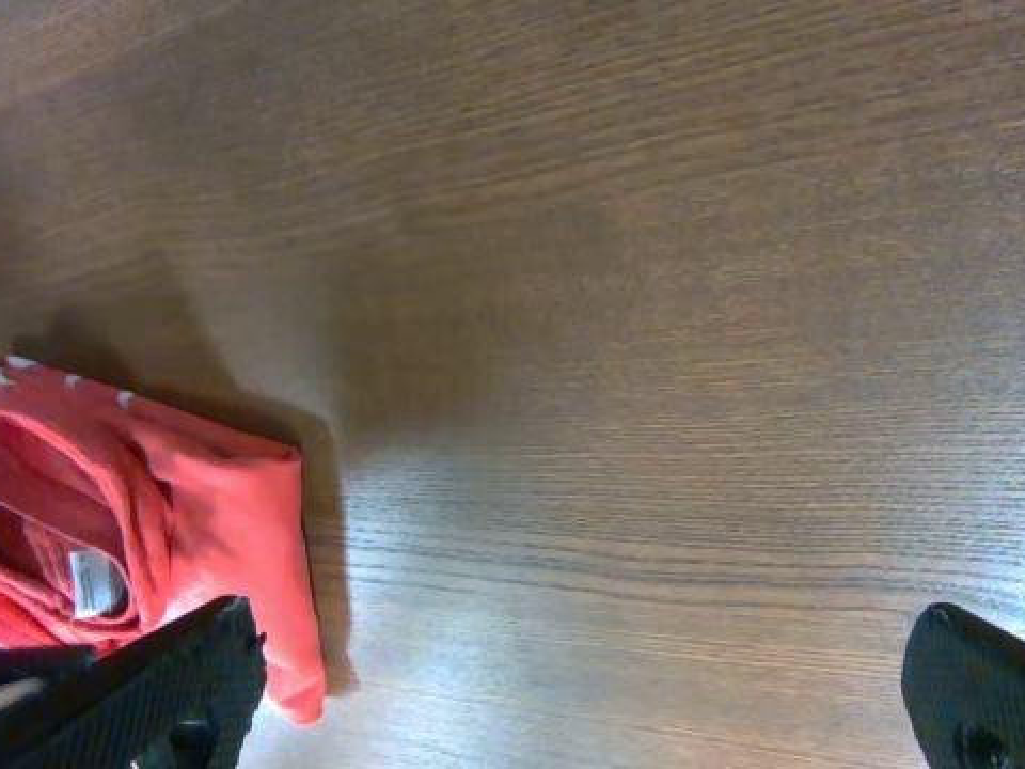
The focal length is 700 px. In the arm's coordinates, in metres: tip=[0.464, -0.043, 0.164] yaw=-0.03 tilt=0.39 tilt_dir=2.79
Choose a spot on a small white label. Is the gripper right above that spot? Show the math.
Small white label: pixel (99, 584)
Spot straight below the gripper: (761, 342)
Error right in the image ≈ -0.307 m
Error up in the image ≈ -0.143 m
Image right, in the arm's axes = (cos(yaw), sin(yaw)) = (cos(-0.03), sin(-0.03)) = (1.000, -0.030)
Image up, in the arm's axes = (-sin(yaw), cos(yaw)) = (0.030, 1.000)
Move = error right × image right + error up × image up = -0.307 × (1.000, -0.030) + (-0.143) × (0.030, 1.000) = (-0.311, -0.134) m
Target = tip + move = (0.464, -0.043) + (-0.311, -0.134) = (0.153, -0.177) m
Length of the move = √((-0.311)² + (-0.134)²) = 0.339 m
Lined up (within 0.02 m)? 0.339 ≥ 0.02, so no
